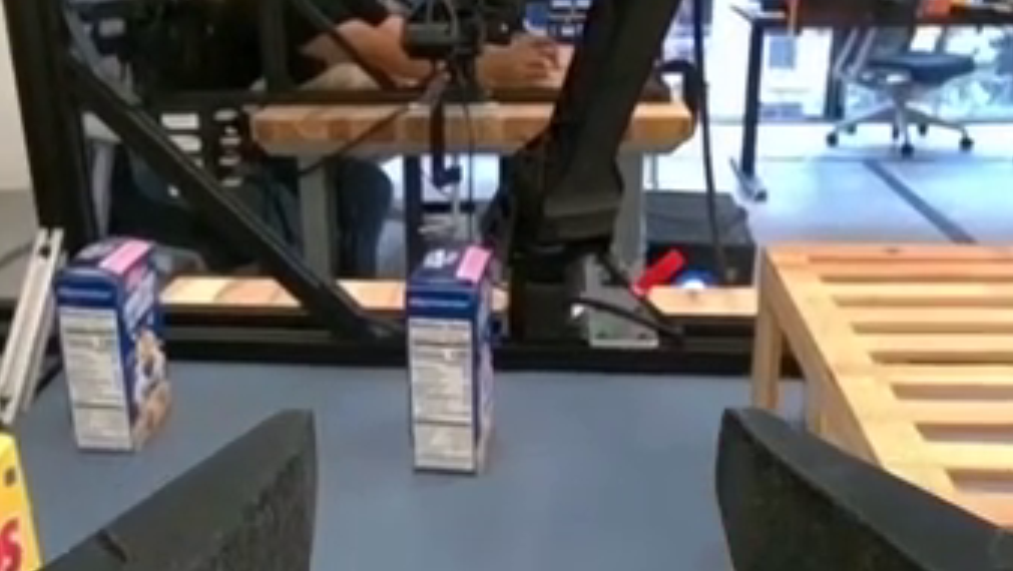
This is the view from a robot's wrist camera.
Check whether the width of the blue box at column 115, row 389 is under 10cm.
yes
What's the depth to the blue box at column 115, row 389? Use centimeters.
59.2cm
Figure out the length of the blue box at column 115, row 389. Use centimeters.
12.8cm
